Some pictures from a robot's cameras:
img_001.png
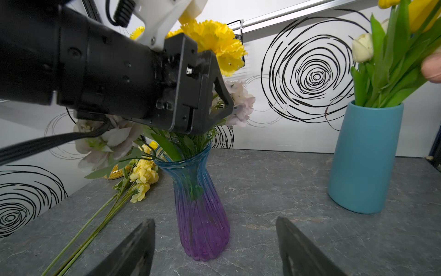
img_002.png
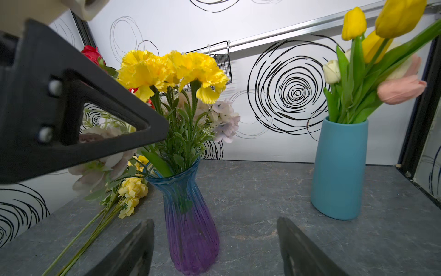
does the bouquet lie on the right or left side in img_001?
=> right
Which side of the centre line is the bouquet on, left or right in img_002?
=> right
